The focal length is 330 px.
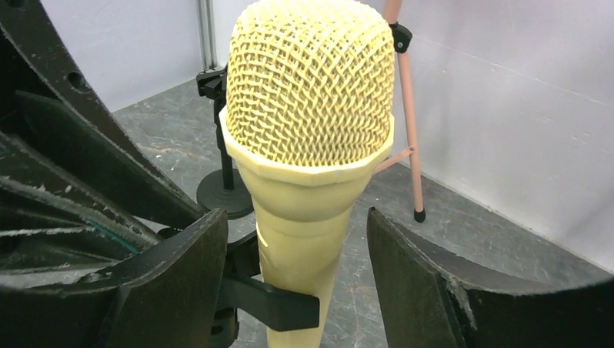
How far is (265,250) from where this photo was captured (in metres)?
0.134

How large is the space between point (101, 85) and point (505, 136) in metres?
0.828

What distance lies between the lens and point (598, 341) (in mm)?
40

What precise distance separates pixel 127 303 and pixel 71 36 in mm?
778

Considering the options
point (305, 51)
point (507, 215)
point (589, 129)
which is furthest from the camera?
point (507, 215)

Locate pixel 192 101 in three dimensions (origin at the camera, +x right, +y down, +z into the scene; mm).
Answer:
(-266, -169, 770)

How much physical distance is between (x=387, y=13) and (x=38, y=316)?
422 mm

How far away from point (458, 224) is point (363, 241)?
0.182 meters

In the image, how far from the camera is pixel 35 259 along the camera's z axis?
13.6 centimetres

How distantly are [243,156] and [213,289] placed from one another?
5.7 centimetres

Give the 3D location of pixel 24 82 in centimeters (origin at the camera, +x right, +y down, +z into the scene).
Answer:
(-10.6, -3.4, 12.2)

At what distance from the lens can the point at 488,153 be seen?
60.6 centimetres

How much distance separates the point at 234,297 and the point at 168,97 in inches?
28.49

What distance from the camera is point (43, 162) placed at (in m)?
0.114

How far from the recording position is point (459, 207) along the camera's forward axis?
0.621 meters

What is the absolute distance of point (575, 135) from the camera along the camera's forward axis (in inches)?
20.19

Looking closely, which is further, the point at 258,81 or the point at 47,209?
the point at 47,209

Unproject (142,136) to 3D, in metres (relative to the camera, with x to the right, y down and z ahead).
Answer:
(-0.331, -0.075, 0.661)

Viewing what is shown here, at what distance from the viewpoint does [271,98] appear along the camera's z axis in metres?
0.087

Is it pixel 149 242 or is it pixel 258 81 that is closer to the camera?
pixel 258 81

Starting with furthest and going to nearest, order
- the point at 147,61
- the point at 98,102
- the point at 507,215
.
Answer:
the point at 147,61 > the point at 507,215 > the point at 98,102

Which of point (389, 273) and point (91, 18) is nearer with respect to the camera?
point (389, 273)

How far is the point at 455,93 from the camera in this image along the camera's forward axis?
1.934 feet
